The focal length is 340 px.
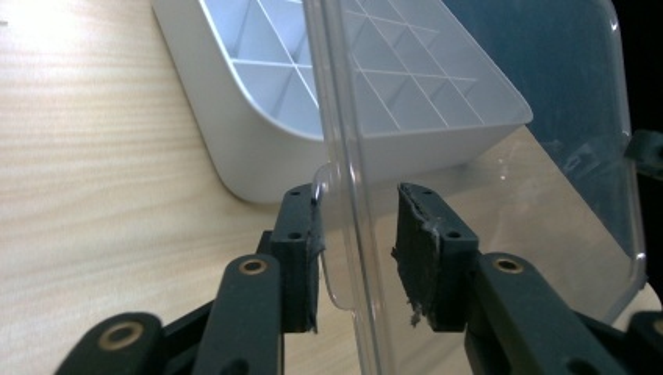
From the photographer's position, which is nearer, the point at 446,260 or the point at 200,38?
the point at 446,260

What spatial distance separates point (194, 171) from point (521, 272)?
0.642 ft

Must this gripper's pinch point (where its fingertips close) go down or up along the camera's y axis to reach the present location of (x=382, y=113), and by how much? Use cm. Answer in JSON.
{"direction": "up", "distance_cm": 4.4}

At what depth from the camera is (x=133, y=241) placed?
0.18m

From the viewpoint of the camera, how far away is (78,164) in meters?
0.18

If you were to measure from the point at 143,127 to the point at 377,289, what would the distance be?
0.19m

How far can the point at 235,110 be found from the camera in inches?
6.87

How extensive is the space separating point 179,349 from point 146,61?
0.24 m

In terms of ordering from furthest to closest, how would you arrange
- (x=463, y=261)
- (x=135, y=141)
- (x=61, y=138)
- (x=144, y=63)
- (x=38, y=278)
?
(x=144, y=63) > (x=135, y=141) > (x=61, y=138) > (x=38, y=278) > (x=463, y=261)

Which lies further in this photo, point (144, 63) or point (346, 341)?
point (144, 63)

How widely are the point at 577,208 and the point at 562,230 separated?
1.29 inches

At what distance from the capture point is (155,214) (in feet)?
0.62

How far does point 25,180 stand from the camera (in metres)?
0.17

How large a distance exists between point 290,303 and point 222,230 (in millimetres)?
141

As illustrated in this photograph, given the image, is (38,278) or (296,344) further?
(296,344)

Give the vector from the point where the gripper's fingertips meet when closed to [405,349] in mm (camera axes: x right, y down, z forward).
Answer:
(18, 53, 14)

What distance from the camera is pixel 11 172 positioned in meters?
0.17

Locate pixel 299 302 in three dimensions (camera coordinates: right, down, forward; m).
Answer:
(-0.007, 0.025, 0.075)

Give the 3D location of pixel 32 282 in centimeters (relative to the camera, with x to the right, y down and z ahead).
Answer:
(-13.2, 4.1, 14.8)

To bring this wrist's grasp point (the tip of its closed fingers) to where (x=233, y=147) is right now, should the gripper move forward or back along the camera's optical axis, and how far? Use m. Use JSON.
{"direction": "forward", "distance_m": 0.077}

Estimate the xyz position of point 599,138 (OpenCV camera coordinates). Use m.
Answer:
(0.215, -0.040, 0.271)

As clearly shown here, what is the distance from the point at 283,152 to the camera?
175mm

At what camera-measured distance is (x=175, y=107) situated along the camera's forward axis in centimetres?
23.4

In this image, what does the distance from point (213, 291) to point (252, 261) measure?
12.9cm

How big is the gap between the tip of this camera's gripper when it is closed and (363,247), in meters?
0.02

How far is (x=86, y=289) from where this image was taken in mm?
156

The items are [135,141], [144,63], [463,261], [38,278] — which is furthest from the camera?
[144,63]
